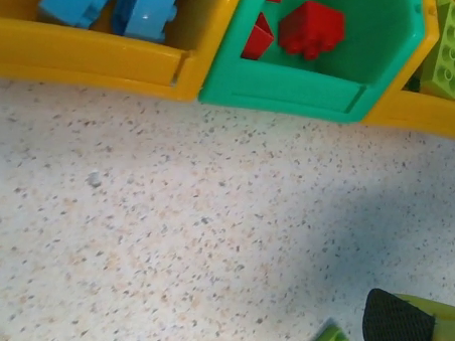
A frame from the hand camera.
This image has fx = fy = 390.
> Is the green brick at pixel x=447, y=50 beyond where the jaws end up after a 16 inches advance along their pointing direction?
no
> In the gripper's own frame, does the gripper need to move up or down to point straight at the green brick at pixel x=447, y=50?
up
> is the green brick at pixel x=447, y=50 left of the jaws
no
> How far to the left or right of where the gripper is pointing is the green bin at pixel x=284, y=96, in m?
right: 0.061
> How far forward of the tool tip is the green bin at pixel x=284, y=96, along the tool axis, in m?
0.157
